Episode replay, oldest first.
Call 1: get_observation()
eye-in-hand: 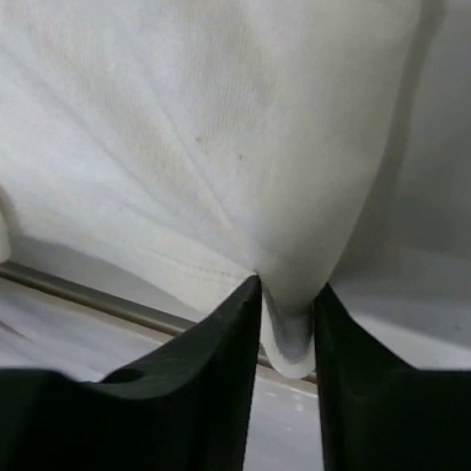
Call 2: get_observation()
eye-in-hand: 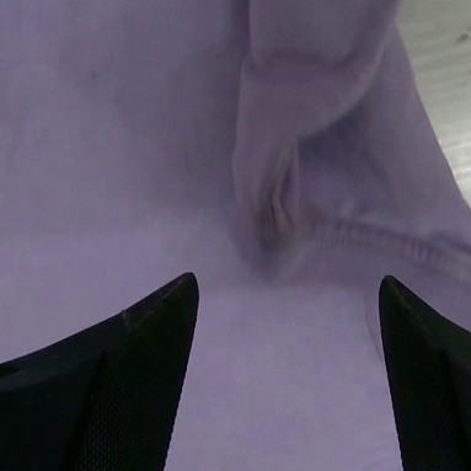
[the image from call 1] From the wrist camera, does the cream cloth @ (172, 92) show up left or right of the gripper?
Left
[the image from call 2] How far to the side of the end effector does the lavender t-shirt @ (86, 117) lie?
Left by 6.3 centimetres
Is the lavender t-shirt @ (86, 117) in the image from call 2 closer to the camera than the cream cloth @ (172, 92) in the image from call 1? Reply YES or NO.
NO
